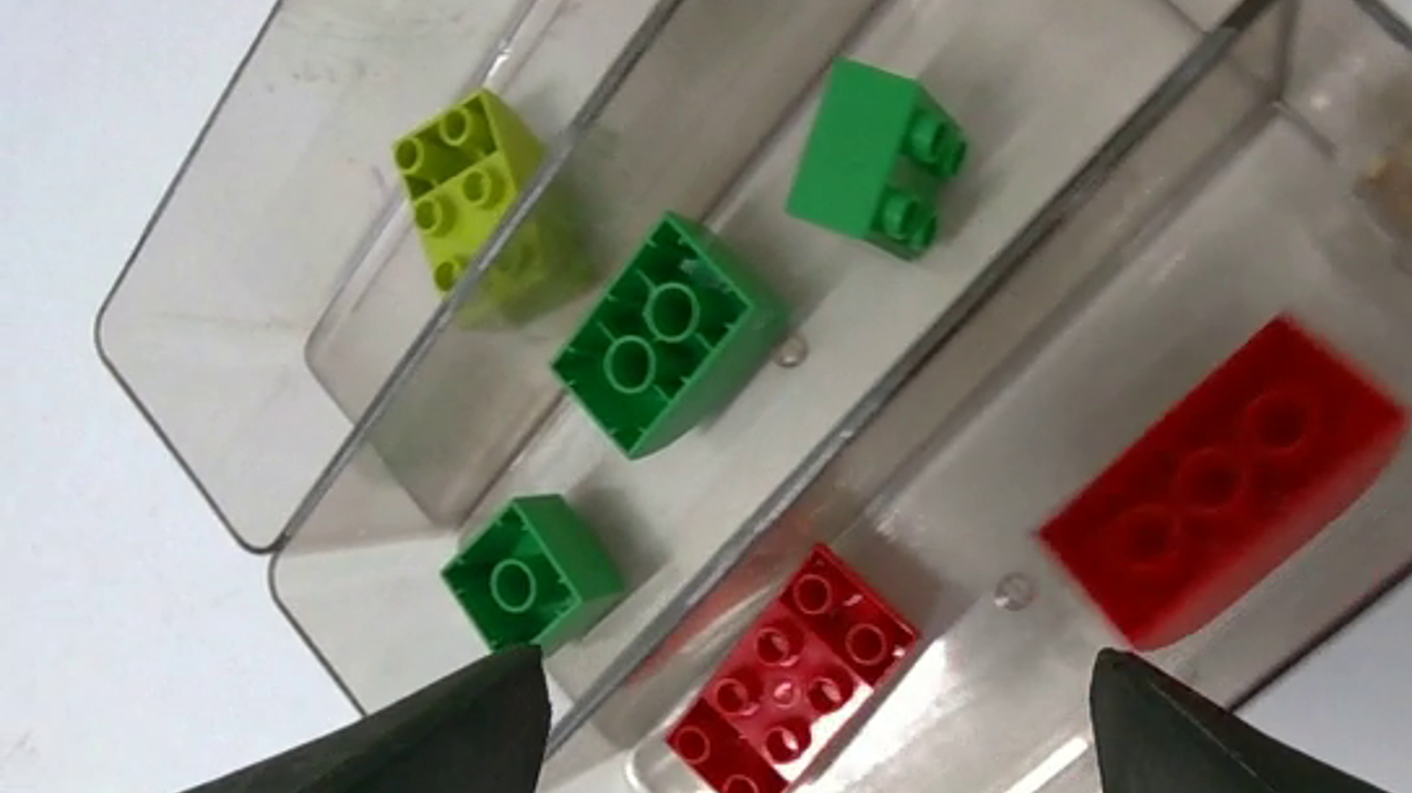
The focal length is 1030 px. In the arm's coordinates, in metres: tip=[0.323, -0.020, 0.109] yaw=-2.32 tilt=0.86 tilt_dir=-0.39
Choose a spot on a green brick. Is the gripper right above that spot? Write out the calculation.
Green brick: at (534, 578)
Where the gripper would land: (986, 597)
Offset right in the image ≈ -0.105 m
Offset up in the image ≈ 0.002 m
Image right, in the arm's axes = (cos(yaw), sin(yaw)) = (cos(-2.32), sin(-2.32)) = (-0.681, -0.732)
Image up, in the arm's axes = (-sin(yaw), cos(yaw)) = (0.732, -0.681)
Move = offset right × image right + offset up × image up = -0.105 × (-0.681, -0.732) + 0.002 × (0.732, -0.681) = (0.073, 0.075) m
Goal = tip + move = (0.323, -0.020) + (0.073, 0.075) = (0.396, 0.055) m
Length of the move = √(0.073² + 0.075²) = 0.105 m
Lined up (within 0.02 m)? 0.105 ≥ 0.02, so no
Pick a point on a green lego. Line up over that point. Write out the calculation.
Green lego: at (888, 146)
Where the gripper would land: (986, 597)
Offset right in the image ≈ -0.010 m
Offset up in the image ≈ 0.092 m
Image right, in the arm's axes = (cos(yaw), sin(yaw)) = (cos(-2.32), sin(-2.32)) = (-0.681, -0.732)
Image up, in the arm's axes = (-sin(yaw), cos(yaw)) = (0.732, -0.681)
Move = offset right × image right + offset up × image up = -0.010 × (-0.681, -0.732) + 0.092 × (0.732, -0.681) = (0.074, -0.055) m
Goal = tip + move = (0.323, -0.020) + (0.074, -0.055) = (0.397, -0.075) m
Length of the move = √(0.074² + (-0.055)²) = 0.092 m
Already lined up (within 0.02 m)? 0.092 ≥ 0.02, so no
